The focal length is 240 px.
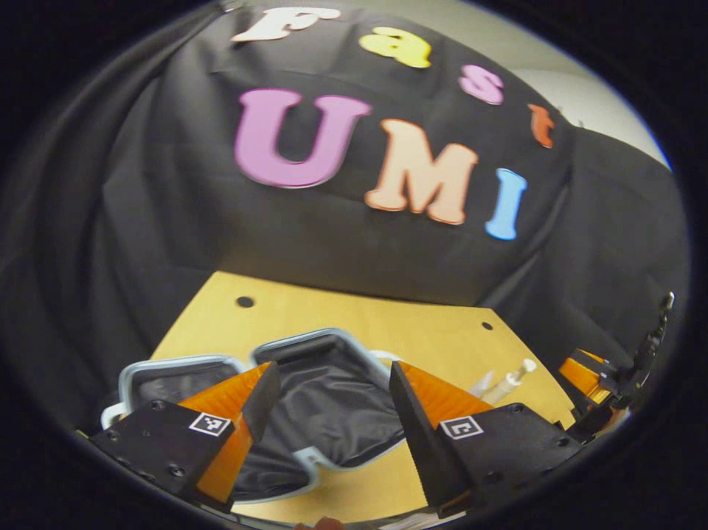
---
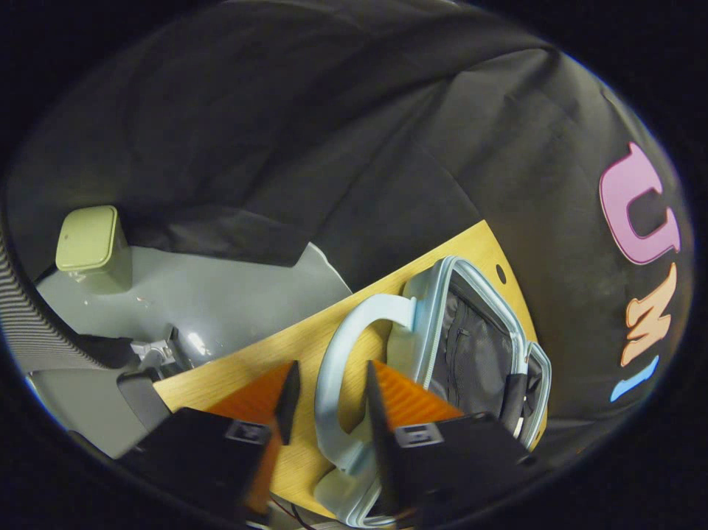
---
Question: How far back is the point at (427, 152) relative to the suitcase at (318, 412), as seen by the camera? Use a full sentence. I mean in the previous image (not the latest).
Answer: The front-to-back separation from the suitcase at (318, 412) back to the point at (427, 152) is 239 millimetres.

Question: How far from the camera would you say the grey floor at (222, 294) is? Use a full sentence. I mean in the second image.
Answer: Along the camera's viewing axis, the grey floor at (222, 294) is 864 millimetres out.

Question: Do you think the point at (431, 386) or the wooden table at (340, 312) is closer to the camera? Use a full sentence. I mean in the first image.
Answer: Between the point at (431, 386) and the wooden table at (340, 312), the one closer to the camera is the point at (431, 386).

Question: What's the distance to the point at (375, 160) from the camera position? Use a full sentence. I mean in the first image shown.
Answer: Looking through the camera, the point at (375, 160) is about 556 millimetres away.

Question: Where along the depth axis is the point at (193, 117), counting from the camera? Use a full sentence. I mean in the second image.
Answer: The depth of the point at (193, 117) is 285 millimetres.

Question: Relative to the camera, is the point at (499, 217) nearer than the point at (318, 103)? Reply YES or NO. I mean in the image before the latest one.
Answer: NO

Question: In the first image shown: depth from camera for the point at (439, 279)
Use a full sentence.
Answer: Seen from the camera, the point at (439, 279) lies at a depth of 791 millimetres.

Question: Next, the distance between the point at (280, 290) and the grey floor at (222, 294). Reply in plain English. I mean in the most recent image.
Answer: Straight-line distance, the point at (280, 290) to the grey floor at (222, 294): 261 millimetres.

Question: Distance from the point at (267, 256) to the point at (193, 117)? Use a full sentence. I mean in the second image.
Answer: The point at (193, 117) and the point at (267, 256) are 774 millimetres apart.

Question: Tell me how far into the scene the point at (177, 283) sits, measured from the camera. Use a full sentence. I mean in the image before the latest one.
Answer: From the lens, the point at (177, 283) is about 629 millimetres away.

